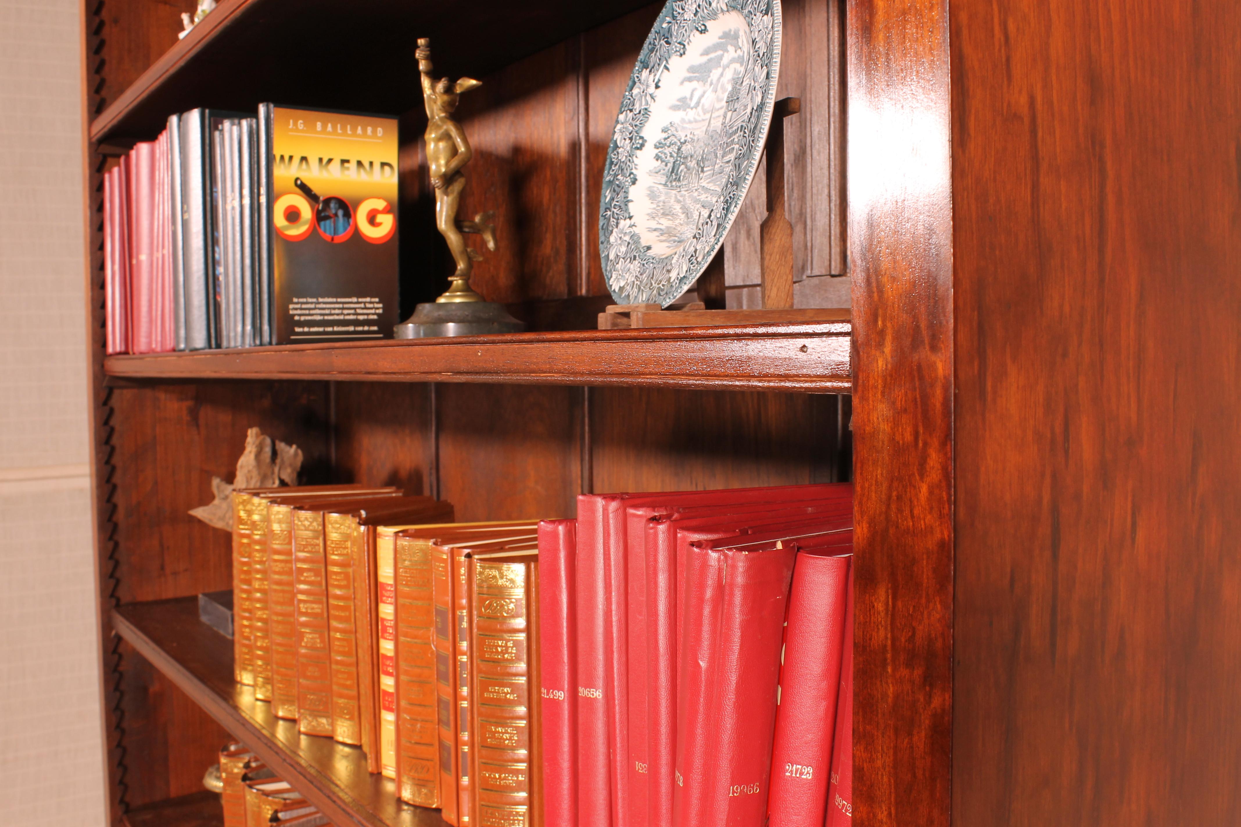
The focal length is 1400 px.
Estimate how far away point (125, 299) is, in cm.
159.4
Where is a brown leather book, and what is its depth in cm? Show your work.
Position in the image: (422, 660)
Opposite edges: (420, 804), (432, 526)
Size in pixels = sqrt((432 - 420)^2 + (804 - 526)^2) = 278 px
Physical size: about 21.3 cm
Depth = focal length * physical size / size in pixels = 1400 * 21.3 / 278 = 107.3 cm
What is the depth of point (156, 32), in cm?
166.3
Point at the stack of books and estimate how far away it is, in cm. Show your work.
Position in the image: (252, 231)
Opposite edges: (106, 268), (396, 196)
Size in pixels = sqrt((396 - 106)^2 + (268 - 196)^2) = 299 px
Physical size: about 28.5 cm
Depth = focal length * physical size / size in pixels = 1400 * 28.5 / 299 = 133.4 cm
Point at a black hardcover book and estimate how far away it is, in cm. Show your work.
Position in the image: (331, 223)
Opposite edges: (326, 112), (339, 340)
Size in pixels = sqrt((339 - 326)^2 + (340 - 112)^2) = 228 px
Physical size: about 21.4 cm
Depth = focal length * physical size / size in pixels = 1400 * 21.4 / 228 = 131.4 cm
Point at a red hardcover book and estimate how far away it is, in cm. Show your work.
Position in the image: (165, 246)
Opposite edges: (163, 131), (165, 352)
Size in pixels = sqrt((165 - 163)^2 + (352 - 131)^2) = 221 px
Physical size: about 23.3 cm
Depth = focal length * physical size / size in pixels = 1400 * 23.3 / 221 = 147.6 cm
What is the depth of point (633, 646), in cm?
86.4
